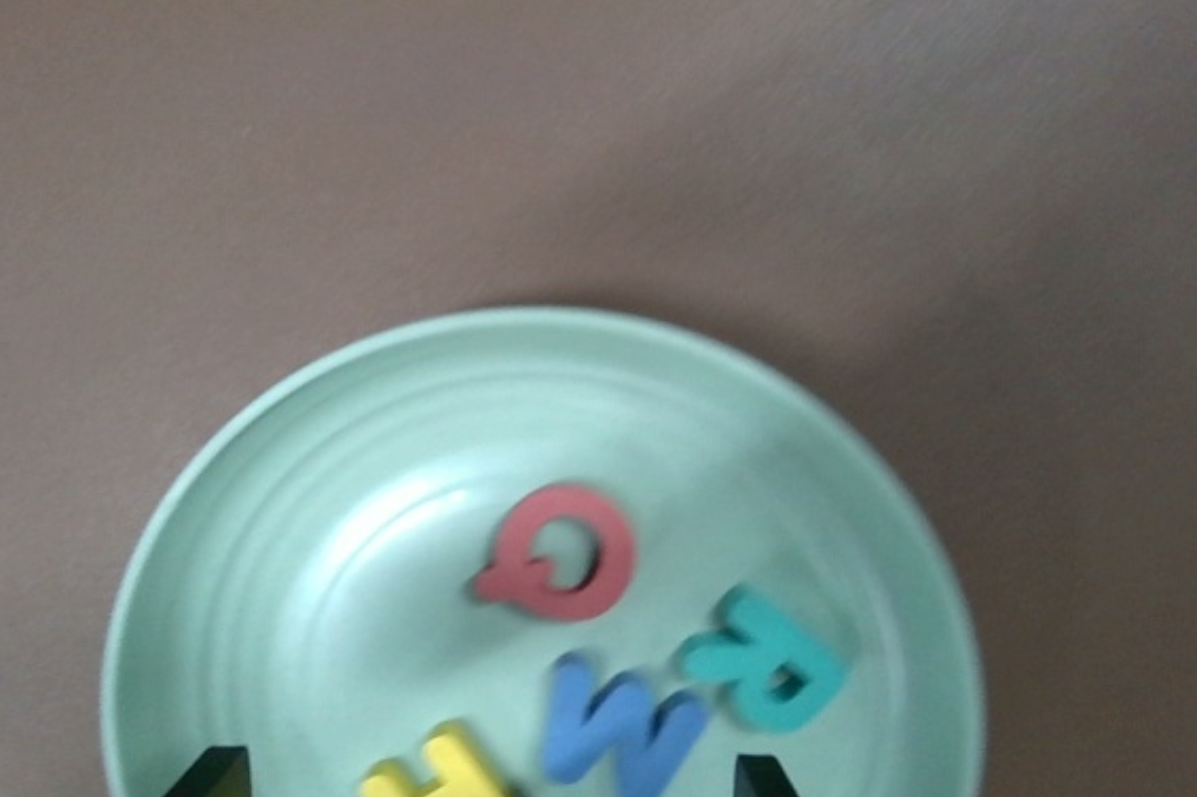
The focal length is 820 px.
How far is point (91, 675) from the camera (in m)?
0.218
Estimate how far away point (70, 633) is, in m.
0.216
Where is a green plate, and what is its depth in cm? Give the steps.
Location: (244, 582)
Edges: (106, 645), (973, 645)
Apparent size = 973 - 106 = 867 px
Actual size: about 19.2 cm
Distance from the camera = focal length * actual size / apparent size = 820 * 19.2 / 867 = 18.2 cm
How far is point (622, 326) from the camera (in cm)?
16.6
